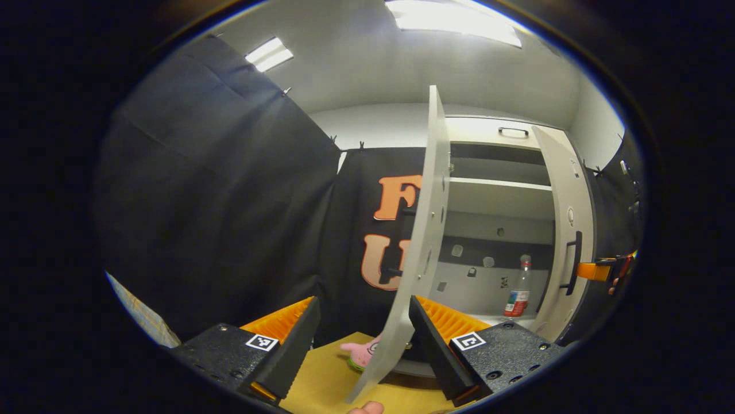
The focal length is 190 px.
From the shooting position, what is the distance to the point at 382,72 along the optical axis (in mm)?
1605

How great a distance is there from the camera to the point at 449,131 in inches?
21.04

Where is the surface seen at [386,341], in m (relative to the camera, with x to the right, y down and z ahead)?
(0.025, 0.179, 0.166)

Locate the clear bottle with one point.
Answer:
[519,286]

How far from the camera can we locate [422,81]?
155.9 cm

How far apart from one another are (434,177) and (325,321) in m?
0.974

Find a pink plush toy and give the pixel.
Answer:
(362, 352)

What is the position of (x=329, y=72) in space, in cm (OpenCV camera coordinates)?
(-47.2, -205.2, 174.2)

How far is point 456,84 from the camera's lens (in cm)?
137.7

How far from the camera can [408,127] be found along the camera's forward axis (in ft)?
5.914

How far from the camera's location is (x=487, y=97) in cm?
131.4

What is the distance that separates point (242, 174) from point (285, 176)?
0.228 metres

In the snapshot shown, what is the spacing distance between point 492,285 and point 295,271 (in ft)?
2.807

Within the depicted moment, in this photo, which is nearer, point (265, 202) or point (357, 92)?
point (265, 202)

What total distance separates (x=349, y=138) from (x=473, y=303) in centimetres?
218.7

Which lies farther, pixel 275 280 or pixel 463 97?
pixel 463 97

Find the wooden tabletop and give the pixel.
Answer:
[327,380]

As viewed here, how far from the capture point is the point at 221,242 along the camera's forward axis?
1.493 ft

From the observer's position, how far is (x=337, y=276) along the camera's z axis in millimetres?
921

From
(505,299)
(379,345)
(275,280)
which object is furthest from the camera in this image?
(275,280)
